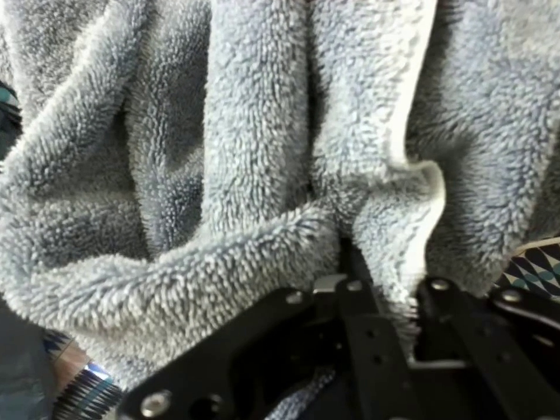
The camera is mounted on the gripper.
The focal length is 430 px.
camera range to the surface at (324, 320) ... 12 cm
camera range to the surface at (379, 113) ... 13 cm
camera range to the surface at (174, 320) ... 13 cm
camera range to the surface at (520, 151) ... 13 cm
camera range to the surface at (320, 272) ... 14 cm
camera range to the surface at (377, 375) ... 8 cm
